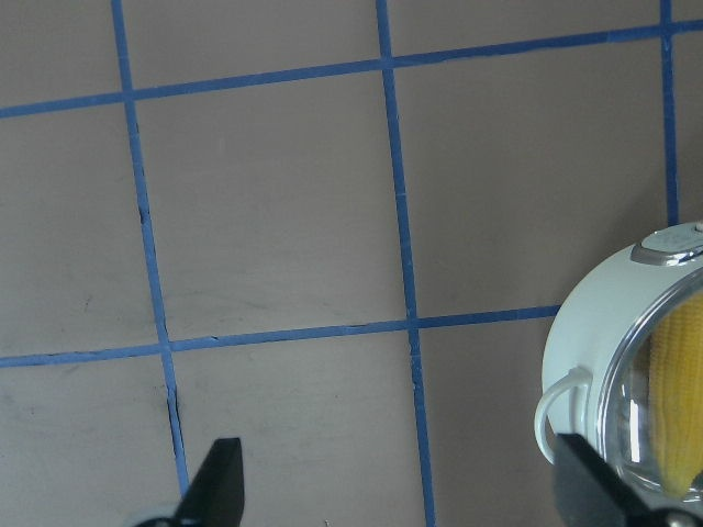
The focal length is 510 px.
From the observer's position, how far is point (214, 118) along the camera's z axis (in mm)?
466

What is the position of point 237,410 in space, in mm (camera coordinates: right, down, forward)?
(-115, 143, 494)

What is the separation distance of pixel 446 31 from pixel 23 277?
1.508 feet

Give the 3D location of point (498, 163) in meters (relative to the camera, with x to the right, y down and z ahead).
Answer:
(0.127, -0.089, 0.456)

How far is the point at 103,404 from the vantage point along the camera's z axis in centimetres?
50.0

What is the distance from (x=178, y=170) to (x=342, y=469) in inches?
12.80

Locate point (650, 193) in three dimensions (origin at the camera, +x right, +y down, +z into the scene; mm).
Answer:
(262, -61, 452)

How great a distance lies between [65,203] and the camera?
481 millimetres

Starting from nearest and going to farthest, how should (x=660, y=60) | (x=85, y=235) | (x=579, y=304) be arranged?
(x=579, y=304) < (x=660, y=60) < (x=85, y=235)

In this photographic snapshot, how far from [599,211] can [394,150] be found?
191 mm

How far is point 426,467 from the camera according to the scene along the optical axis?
489 mm

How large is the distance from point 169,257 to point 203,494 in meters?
0.397

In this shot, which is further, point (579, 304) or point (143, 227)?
point (143, 227)

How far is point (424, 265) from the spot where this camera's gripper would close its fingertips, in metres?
0.318

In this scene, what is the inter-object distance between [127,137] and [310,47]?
188 millimetres

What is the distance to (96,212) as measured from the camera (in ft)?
1.578

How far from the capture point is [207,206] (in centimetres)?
47.5

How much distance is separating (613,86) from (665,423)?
0.934 feet

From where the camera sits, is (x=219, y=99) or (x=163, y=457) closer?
(x=219, y=99)

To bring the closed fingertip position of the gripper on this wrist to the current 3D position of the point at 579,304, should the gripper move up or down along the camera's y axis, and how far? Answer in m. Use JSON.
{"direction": "up", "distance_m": 0.024}

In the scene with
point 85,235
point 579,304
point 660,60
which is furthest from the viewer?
point 85,235

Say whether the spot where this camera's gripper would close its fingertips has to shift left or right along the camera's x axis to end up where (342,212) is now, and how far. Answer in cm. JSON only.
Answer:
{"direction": "left", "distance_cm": 2.5}

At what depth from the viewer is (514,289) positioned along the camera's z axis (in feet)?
1.533

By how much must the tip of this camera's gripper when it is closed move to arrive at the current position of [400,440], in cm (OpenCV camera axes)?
(3.0, 11.3, 32.7)

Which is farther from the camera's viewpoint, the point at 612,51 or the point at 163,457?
the point at 163,457

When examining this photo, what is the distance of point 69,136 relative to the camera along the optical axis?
47.5 cm

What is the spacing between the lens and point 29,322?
49.6cm
